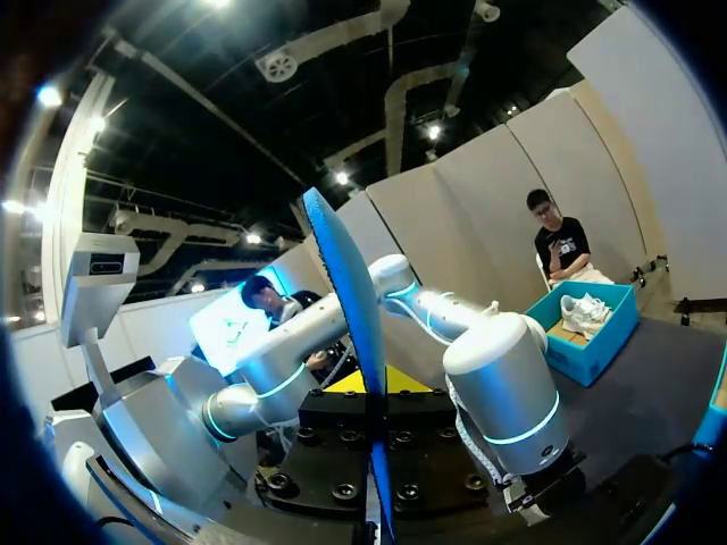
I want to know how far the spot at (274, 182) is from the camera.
Approximately 4.72 metres.
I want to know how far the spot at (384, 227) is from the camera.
Approximately 1.72 metres.
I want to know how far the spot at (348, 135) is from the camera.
Approximately 4.51 metres.
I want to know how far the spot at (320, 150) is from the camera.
Approximately 4.60 metres.
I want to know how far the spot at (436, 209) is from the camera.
Approximately 1.83 metres.
